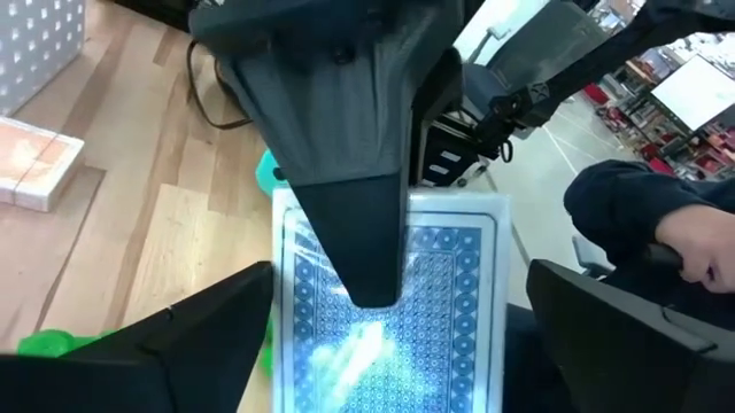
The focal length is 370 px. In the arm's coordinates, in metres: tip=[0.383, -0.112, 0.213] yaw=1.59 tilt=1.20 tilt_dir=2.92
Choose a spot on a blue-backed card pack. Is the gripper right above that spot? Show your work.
Blue-backed card pack: at (404, 357)
Where the gripper would land: (405, 274)
Gap right in the image ≈ 0.006 m
Gap up in the image ≈ -0.020 m
Image right, in the arm's axes = (cos(yaw), sin(yaw)) = (cos(1.59), sin(1.59)) = (-0.019, 1.000)
Image up, in the arm's axes = (-sin(yaw), cos(yaw)) = (-1.000, -0.019)
Move = gap right · image right + gap up · image up = 0.006 · (-0.019, 1.000) + (-0.020) · (-1.000, -0.019) = (0.020, 0.006) m
New position = tip + move = (0.383, -0.112) + (0.020, 0.006) = (0.403, -0.106) m
Length of the move = √(0.020² + 0.006²) = 0.021 m
Lined up (within 0.02 m)? 0.021 ≥ 0.02, so no
